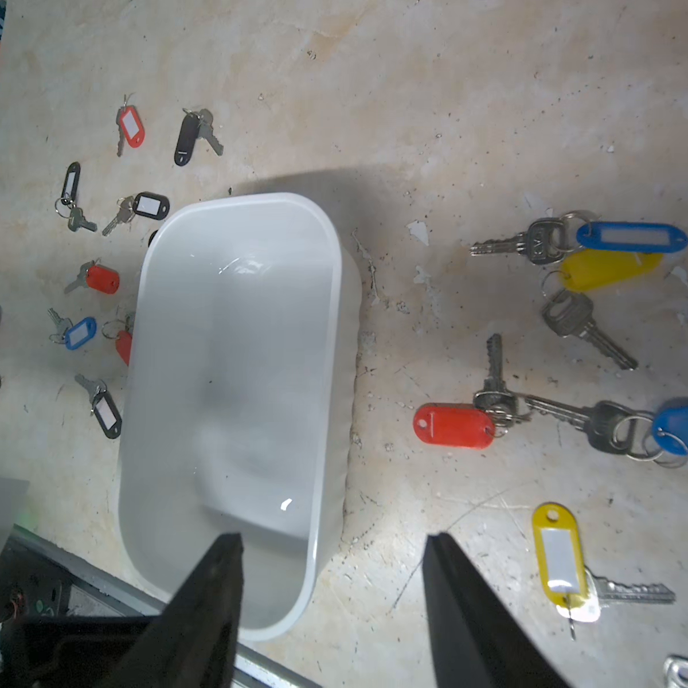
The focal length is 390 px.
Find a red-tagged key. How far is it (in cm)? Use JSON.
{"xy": [448, 423], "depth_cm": 23.9}
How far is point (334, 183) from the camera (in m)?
0.293
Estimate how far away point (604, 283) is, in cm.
21.3
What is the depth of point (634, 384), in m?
0.204
